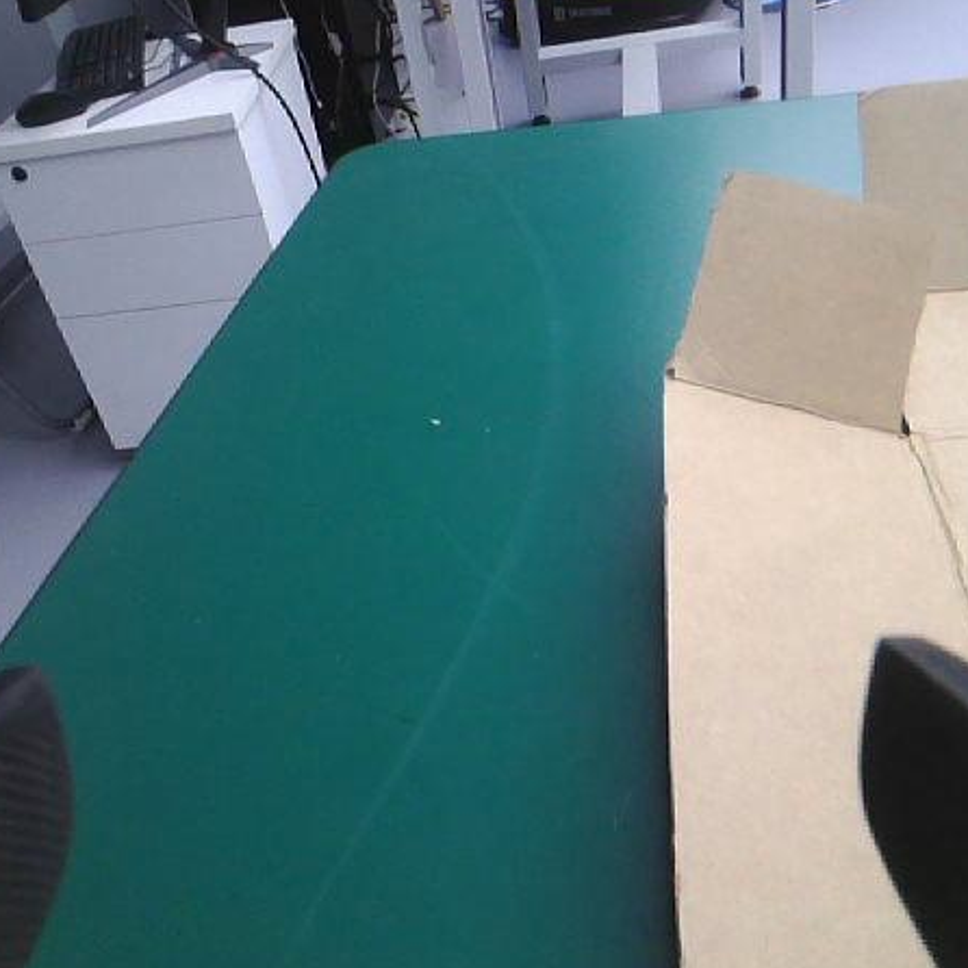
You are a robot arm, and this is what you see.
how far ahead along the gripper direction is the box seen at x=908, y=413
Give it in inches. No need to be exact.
~12 in
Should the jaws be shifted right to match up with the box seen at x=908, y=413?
yes
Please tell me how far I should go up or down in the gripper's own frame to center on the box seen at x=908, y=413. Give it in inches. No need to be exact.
3 in down
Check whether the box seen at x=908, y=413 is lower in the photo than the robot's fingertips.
no
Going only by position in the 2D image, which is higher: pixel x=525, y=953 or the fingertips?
the fingertips
